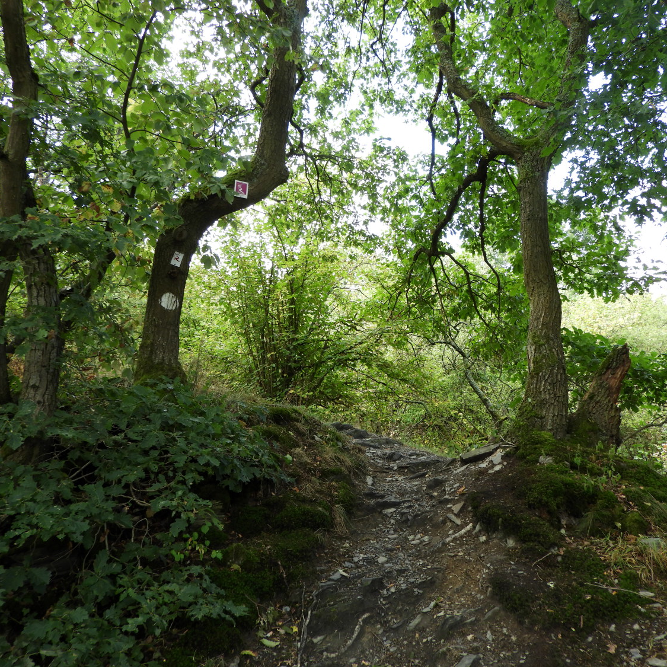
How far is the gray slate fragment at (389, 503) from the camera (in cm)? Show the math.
Edges: (372, 504), (402, 500)
True size ≈ 35.6 cm
Size in pixels = sqrt((402 - 372)^2 + (504 - 500)^2) = 30 px
Focal length ≈ 420 px
Distance from the camera = focal length * true size / size in pixels = 420 * 35.6 / 30 = 498.4 cm
